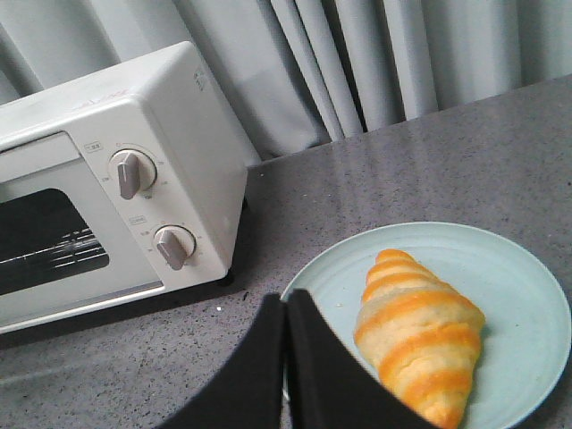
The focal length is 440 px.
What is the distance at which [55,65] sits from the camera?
0.628m

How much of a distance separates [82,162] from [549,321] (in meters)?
0.361

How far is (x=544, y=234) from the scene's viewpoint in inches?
14.40

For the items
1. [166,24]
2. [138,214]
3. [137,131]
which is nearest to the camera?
[137,131]

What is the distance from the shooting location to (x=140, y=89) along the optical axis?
34.7cm

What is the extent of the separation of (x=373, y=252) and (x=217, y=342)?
6.28 inches

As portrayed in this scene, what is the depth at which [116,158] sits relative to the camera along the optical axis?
13.83 inches

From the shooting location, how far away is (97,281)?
423 millimetres

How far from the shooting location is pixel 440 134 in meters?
0.570

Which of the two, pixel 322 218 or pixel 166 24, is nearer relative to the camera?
pixel 322 218

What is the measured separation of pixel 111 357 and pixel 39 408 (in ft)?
0.226

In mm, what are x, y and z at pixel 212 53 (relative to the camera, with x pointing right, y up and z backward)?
(-111, 218, -631)

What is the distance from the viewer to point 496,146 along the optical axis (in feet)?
1.653

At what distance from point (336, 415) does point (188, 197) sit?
323mm

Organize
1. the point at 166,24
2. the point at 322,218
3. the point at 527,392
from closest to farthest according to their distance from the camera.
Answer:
the point at 527,392, the point at 322,218, the point at 166,24

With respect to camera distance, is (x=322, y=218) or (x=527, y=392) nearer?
(x=527, y=392)

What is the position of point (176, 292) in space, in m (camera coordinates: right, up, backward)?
(-0.120, -0.093, -0.465)

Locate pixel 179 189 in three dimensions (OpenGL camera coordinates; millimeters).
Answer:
(-92, 13, -365)

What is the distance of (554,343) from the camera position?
0.269 metres

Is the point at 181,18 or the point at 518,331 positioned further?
the point at 181,18

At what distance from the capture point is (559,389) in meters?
0.260

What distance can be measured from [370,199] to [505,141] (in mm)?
169

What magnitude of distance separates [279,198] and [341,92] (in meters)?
0.188
